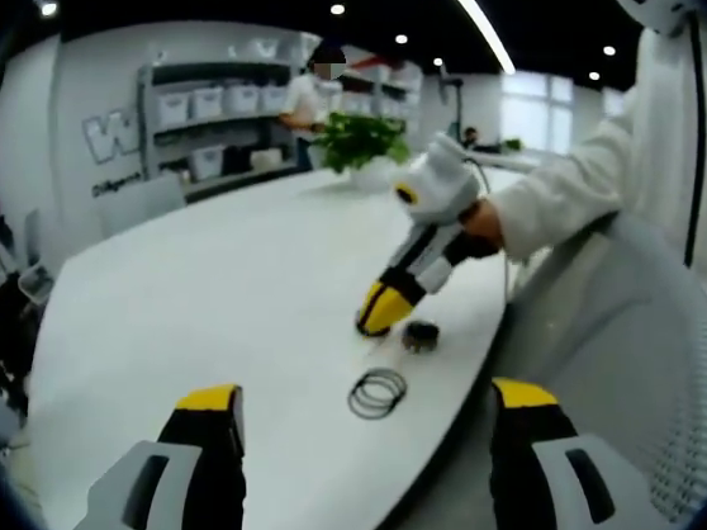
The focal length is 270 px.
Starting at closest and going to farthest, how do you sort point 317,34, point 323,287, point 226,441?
point 226,441, point 323,287, point 317,34

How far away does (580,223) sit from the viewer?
22.6cm

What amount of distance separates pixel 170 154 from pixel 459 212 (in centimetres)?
274.9

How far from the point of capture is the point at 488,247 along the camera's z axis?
27.0 centimetres

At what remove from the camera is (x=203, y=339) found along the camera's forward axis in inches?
11.82

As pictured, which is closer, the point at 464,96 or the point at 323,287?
the point at 323,287

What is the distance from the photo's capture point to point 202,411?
0.079 metres

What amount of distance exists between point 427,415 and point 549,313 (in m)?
0.171

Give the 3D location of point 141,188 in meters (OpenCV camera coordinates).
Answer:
(-0.980, -0.347, 0.919)

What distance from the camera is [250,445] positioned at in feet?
0.595

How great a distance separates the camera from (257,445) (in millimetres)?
182

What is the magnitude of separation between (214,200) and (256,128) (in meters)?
2.071

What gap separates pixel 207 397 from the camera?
88 millimetres

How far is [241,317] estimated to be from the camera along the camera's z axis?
0.341 metres

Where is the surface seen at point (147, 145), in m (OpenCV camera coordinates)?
(-1.558, -0.891, 1.438)

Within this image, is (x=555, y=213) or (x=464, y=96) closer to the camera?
(x=555, y=213)

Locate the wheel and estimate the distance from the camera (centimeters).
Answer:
[422, 335], 27.4 centimeters

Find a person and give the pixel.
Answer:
(313,77)

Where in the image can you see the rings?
(378, 392)

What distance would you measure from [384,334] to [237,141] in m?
2.899
